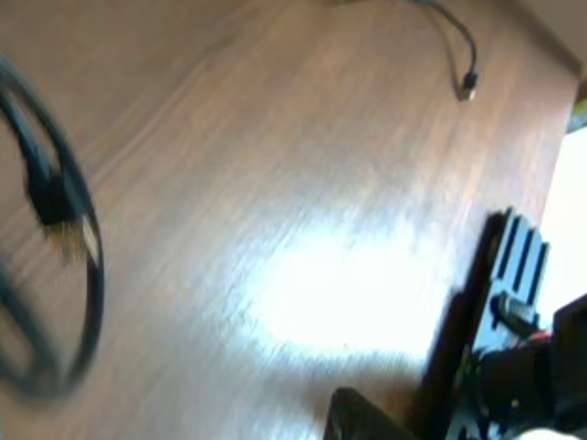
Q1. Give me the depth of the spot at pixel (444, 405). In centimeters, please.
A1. 54.0 cm

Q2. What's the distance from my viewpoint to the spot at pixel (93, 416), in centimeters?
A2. 37.8 cm

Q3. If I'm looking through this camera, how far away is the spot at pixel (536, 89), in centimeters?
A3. 82.3 cm

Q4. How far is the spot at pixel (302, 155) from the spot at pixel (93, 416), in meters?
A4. 0.290 m

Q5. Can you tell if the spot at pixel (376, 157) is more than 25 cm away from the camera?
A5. Yes

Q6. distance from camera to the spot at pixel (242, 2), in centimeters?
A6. 58.3 cm

